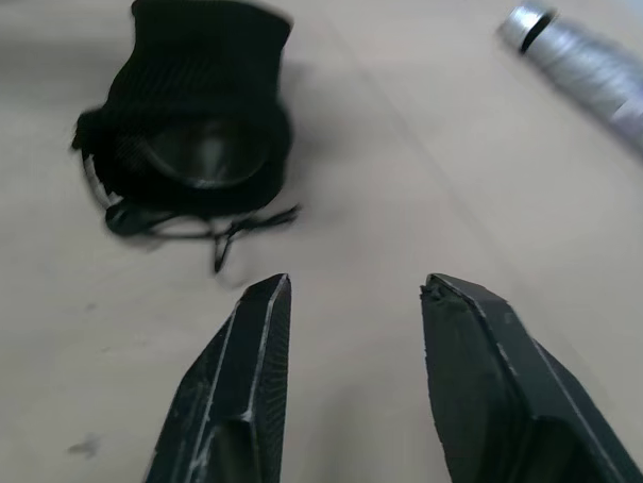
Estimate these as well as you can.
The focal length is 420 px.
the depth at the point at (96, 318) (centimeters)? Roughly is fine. 17
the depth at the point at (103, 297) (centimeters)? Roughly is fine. 17
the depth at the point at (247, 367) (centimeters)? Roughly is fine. 6
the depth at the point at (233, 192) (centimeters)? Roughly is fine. 20
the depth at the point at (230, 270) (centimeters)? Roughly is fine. 19
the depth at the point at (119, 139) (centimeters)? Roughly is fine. 17
